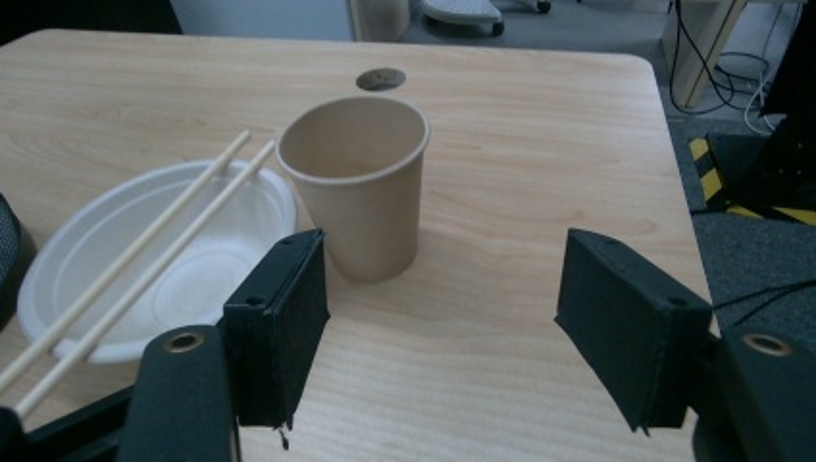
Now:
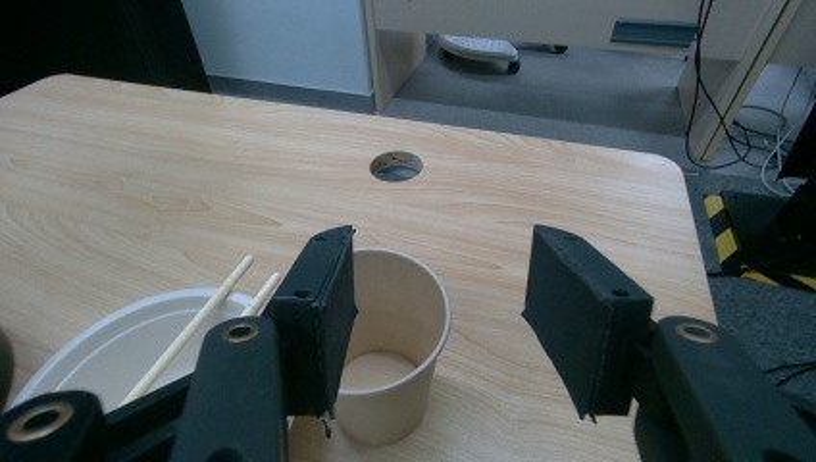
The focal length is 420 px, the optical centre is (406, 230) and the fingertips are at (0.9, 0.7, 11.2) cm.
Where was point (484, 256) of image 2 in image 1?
[466, 141]
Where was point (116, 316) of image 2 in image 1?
[112, 193]
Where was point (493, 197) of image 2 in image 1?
[474, 96]
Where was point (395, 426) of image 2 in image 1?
[387, 261]
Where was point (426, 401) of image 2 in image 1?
[416, 245]
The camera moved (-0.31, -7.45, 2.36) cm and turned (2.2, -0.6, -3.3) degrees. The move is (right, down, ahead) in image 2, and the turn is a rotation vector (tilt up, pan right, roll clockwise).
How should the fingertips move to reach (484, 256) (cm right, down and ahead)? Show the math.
In image 1: (466, 141)
Lens distortion: small
Without the rotation = (466, 141) rotated by (-2.2, 0.6, 3.3) degrees = (475, 161)
Parallax in y = 161 - 256 = -95 px
Pixels from centre = 161 - 230 = -69 px
Depth = (focal length · move down - pixels from centre · move ahead) / parallax = (420 · (-7.45) - (-69) · 2.36) / (-95) = (-3129 - (-162.84)) / (-95) = -2966.16 / (-95) = 31.2 cm
Right of the camera = (x - centre x) · depth / focal length = (484 - 406) · 31.2 / 420 = 5.8 cm
Down from the camera = (y - centre y) · depth / focal length = (256 - 230) · 31.2 / 420 = 1.9 cm
From the fingertips = (right, down, depth) - fingertips = (5.8, 1.9, 31.2) - (0.9, 0.7, 11.2) = (4.9, 1.2, 20.0) cm
If I closed now, would that point be between the fingertips? no
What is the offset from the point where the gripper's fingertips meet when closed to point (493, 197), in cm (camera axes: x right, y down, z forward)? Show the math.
In image 1: (474, 96)
Lens distortion: small
Without the rotation = (474, 96) rotated by (-2.2, 0.6, 3.3) degrees = (485, 118)
Parallax in y = 118 - 197 = -79 px
Pixels from centre = 118 - 230 = -112 px
Depth = (focal length · move down - pixels from centre · move ahead) / parallax = (420 · (-7.45) - (-112) · 2.36) / (-79) = (-3129 - (-264.32)) / (-79) = -2864.68 / (-79) = 36.3 cm
Right of the camera = (x - centre x) · depth / focal length = (493 - 406) · 36.3 / 420 = 7.5 cm
Down from the camera = (y - centre y) · depth / focal length = (197 - 230) · 36.3 / 420 = -2.9 cm
From the fingertips = (right, down, depth) - fingertips = (7.5, -2.9, 36.3) - (0.9, 0.7, 11.2) = (6.6, -3.6, 25.1) cm
If I closed now, would that point be between the fingertips? no
